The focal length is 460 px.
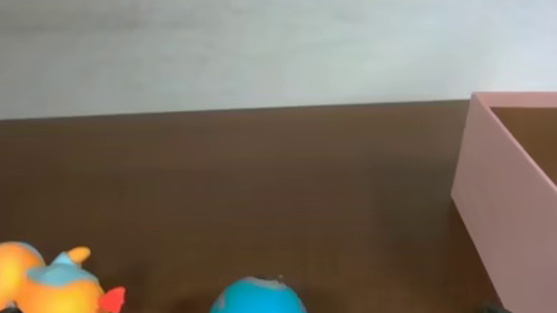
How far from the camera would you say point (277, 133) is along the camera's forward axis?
55.7 cm

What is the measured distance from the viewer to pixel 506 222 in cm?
31.5

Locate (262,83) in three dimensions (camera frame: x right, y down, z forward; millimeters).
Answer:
(-21, -96, 609)

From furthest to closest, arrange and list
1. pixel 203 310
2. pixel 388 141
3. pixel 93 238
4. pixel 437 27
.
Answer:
pixel 437 27
pixel 388 141
pixel 93 238
pixel 203 310

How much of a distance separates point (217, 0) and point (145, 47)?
0.109 metres

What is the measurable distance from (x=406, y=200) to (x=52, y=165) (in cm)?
37.9

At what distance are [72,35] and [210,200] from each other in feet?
0.997

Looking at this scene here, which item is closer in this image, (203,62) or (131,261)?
(131,261)

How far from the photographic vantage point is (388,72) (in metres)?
0.611

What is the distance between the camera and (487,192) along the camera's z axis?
34.9 centimetres

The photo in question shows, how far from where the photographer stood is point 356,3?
56.5 cm

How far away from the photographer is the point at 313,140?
540 millimetres

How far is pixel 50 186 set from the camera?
46.0 cm

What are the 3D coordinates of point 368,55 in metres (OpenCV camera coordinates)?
(0.115, -0.129, 0.598)

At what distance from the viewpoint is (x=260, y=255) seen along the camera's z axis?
0.364m

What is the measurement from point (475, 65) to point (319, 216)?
1.133 ft

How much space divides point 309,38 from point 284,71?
0.171ft

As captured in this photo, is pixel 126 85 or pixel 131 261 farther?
pixel 126 85

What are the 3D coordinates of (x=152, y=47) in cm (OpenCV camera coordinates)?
(-16.0, -13.9, 57.7)

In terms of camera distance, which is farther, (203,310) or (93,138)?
(93,138)

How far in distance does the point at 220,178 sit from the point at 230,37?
0.664 feet

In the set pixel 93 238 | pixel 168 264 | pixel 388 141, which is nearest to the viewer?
pixel 168 264

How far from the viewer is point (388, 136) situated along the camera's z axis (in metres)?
0.547
